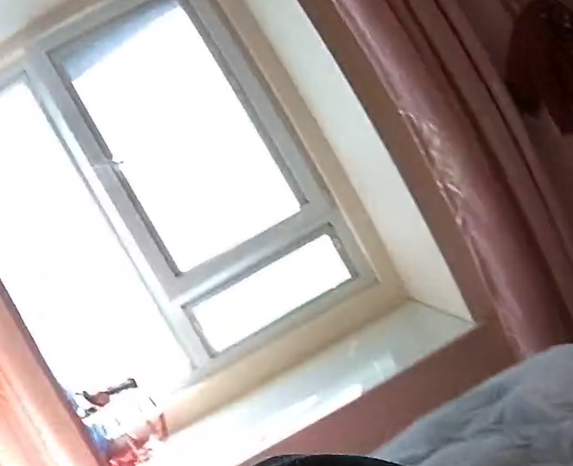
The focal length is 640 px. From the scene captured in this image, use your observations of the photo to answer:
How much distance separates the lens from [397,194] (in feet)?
6.436

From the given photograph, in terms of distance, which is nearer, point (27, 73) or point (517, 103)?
point (517, 103)

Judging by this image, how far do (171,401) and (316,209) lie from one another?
923mm

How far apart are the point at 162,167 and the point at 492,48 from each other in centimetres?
129.9

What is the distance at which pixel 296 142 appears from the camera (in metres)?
2.501

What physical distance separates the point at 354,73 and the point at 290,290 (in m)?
1.010

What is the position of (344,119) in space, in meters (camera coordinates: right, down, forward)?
(0.186, -0.367, 2.066)

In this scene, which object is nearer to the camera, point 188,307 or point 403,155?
point 403,155

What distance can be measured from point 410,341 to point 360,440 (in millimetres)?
406

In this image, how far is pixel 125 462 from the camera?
6.851 feet

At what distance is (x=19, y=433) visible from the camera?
158.9 centimetres

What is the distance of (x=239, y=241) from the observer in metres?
2.476

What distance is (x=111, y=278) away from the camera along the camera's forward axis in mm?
2349

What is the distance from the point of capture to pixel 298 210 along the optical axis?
2.508 meters

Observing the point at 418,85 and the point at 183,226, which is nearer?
the point at 418,85

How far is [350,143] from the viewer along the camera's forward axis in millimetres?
2152

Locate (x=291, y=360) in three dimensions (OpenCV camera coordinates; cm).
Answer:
(2.1, 49.5, 248.9)
